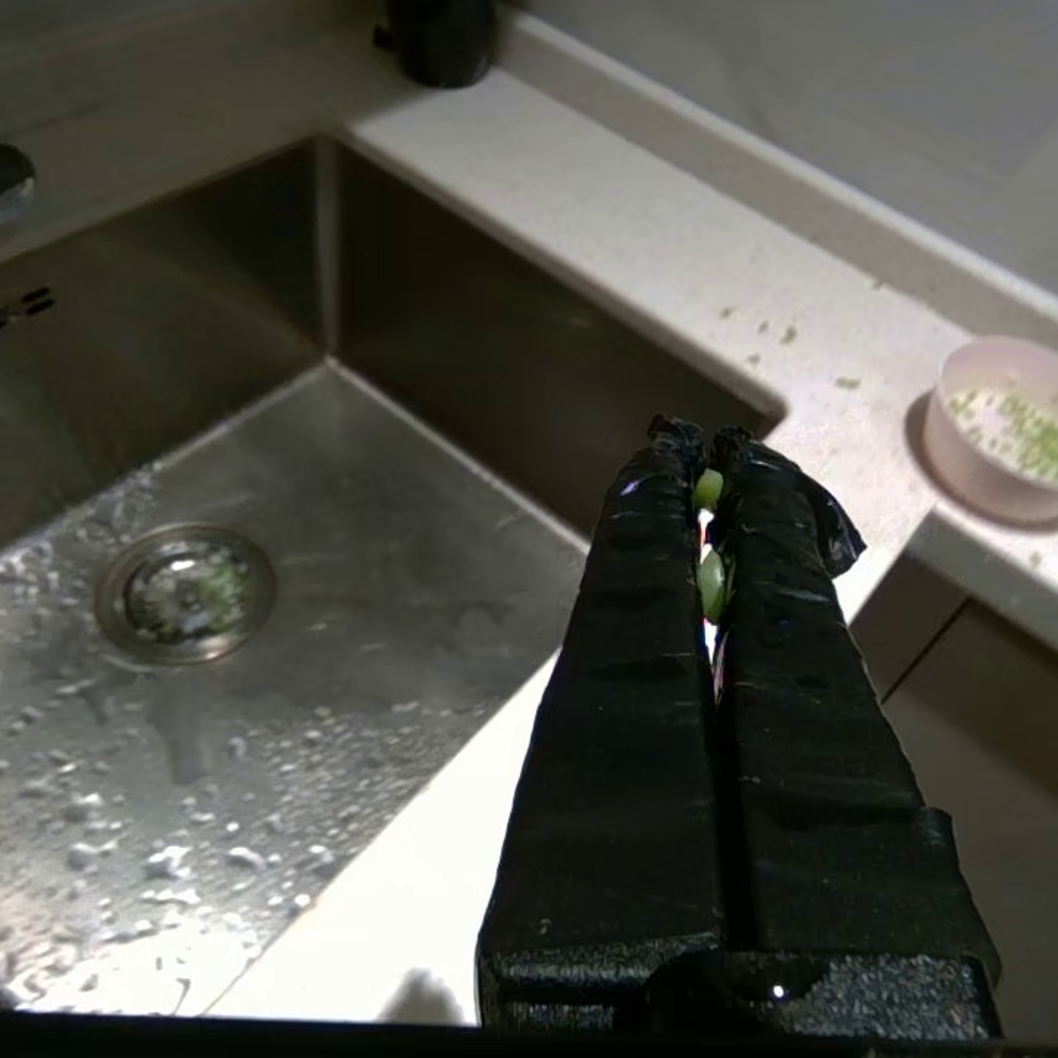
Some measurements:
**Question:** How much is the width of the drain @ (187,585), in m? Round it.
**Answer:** 0.12 metres or so.

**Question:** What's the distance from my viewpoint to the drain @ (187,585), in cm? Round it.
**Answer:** 68 centimetres or so.

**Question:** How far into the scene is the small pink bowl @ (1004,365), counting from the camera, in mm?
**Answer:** Depth: 593 millimetres.

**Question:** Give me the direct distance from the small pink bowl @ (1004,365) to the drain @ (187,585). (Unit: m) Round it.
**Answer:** Somewhere around 0.57 metres.

